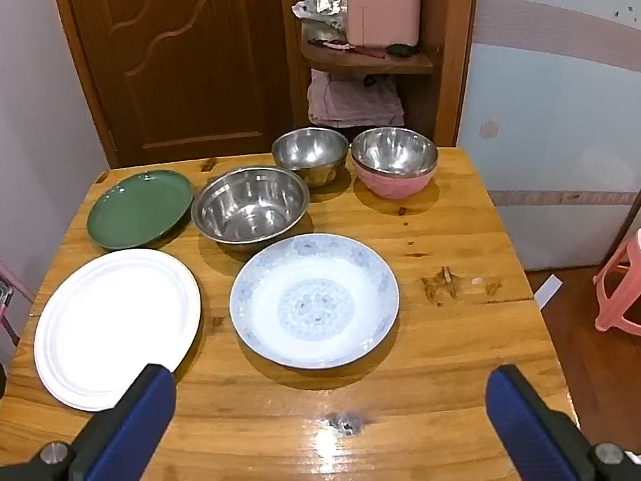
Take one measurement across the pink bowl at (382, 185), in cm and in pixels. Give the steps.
Real size ≈ 9.2 cm
Edges: (359, 178), (426, 185)
Size in pixels = √((426 - 359)² + (185 - 178)²) = 67 px
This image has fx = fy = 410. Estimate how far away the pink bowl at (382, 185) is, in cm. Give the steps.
Depth = focal length · real size / size in pixels = 410 · 9.2 / 67 = 56.3 cm
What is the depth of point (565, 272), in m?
1.32
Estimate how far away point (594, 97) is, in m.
0.82
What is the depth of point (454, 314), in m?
0.44
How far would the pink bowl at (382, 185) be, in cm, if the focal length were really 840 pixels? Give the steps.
Depth = focal length · real size / size in pixels = 840 · 9.2 / 67 = 115.3 cm
